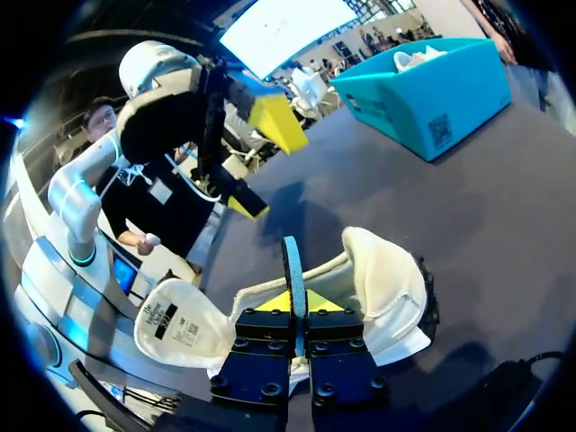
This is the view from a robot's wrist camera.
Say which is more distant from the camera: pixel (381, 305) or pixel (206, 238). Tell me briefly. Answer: Pixel (206, 238), by depth.
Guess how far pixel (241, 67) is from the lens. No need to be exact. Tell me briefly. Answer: I'd estimate 11 centimeters.
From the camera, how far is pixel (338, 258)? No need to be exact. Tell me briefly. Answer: It's roughly 14 centimeters from the lens.
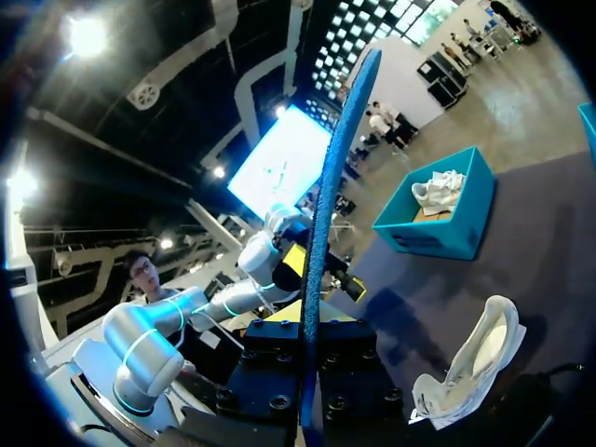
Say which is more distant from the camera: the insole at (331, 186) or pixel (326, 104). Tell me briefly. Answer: Pixel (326, 104), by depth.
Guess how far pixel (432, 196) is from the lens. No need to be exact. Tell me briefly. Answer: I'd estimate 56 centimeters.
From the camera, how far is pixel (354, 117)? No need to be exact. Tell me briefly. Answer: It's roughly 7 centimeters from the lens.
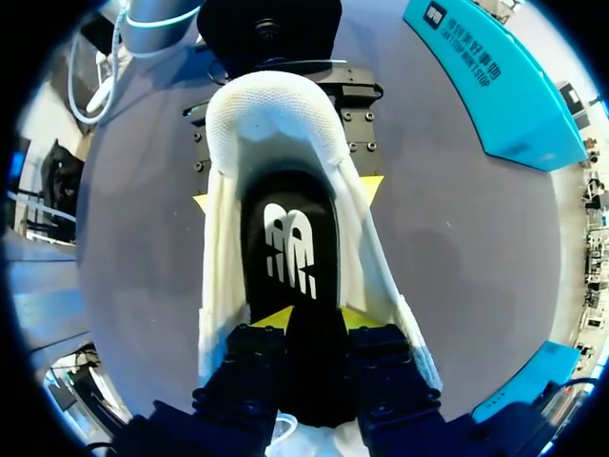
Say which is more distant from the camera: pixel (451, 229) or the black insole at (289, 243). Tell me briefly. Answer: Pixel (451, 229), by depth.
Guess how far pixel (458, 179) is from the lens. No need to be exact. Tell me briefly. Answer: I'd estimate 17 centimeters.
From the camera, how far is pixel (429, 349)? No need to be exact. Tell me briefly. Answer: It's roughly 16 centimeters from the lens.
